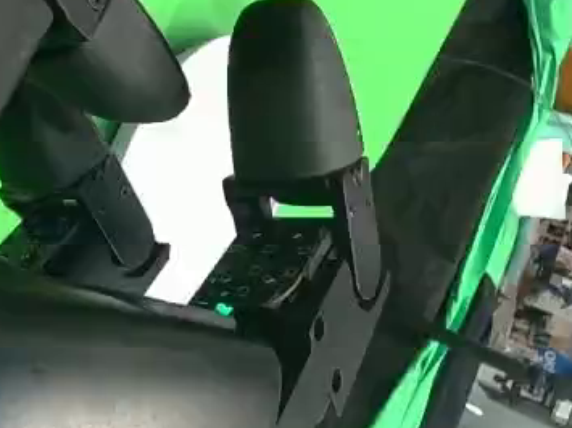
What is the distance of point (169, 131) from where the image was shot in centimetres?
29.7

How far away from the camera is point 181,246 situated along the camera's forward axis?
33.5cm

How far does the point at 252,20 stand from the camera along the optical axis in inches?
4.85

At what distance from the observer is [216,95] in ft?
1.05

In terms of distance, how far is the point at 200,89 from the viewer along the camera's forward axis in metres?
0.31
